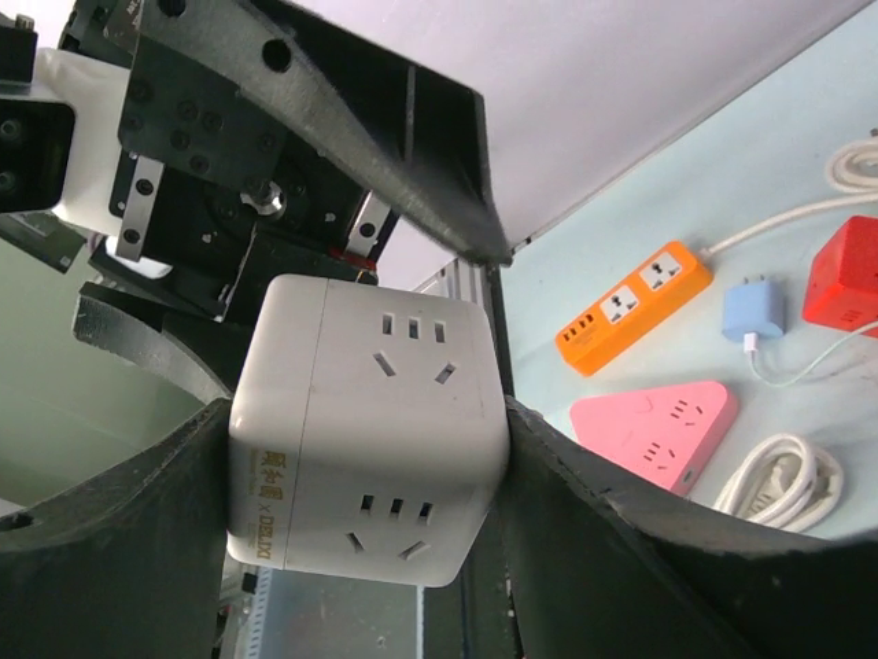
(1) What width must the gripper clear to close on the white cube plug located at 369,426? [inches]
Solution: 2.1 inches
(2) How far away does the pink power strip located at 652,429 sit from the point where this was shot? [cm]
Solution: 49.9 centimeters
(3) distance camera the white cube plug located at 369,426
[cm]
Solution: 11.4 centimeters
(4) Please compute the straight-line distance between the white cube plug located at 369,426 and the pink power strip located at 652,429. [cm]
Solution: 45.9 centimeters
